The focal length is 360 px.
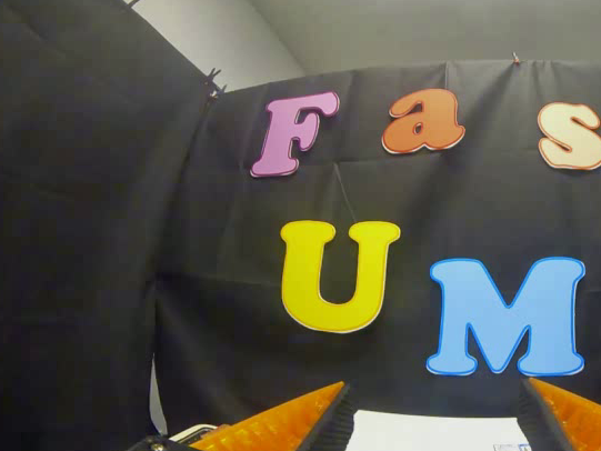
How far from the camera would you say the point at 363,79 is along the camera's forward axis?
3.531 ft

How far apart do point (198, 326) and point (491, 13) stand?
7.883 ft

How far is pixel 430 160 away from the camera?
0.847m

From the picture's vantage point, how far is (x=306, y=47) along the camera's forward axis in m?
2.517

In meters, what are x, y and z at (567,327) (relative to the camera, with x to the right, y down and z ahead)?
(0.519, 0.241, 0.559)

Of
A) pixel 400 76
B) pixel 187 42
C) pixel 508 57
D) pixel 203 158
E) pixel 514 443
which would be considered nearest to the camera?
pixel 514 443

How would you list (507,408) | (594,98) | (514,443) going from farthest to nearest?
1. (594,98)
2. (507,408)
3. (514,443)

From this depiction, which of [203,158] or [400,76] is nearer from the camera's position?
[400,76]

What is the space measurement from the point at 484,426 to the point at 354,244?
0.541 meters

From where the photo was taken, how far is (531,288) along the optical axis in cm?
62.3

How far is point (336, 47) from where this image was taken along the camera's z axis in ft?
8.024

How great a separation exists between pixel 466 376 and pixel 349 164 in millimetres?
663

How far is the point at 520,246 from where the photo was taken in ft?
2.183

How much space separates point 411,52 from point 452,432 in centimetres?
260.9

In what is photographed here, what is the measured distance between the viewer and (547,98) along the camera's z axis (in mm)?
763

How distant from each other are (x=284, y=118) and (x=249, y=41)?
1527mm

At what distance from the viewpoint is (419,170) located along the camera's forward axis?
0.850 meters

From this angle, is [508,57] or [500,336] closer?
[500,336]

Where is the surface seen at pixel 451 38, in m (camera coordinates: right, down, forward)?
(0.876, -1.478, 2.008)

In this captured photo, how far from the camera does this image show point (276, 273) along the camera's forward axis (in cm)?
92.4

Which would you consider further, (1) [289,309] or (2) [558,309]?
(1) [289,309]

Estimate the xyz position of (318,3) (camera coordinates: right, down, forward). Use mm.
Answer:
(-54, -1702, 2066)

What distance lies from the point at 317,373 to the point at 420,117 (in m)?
0.805
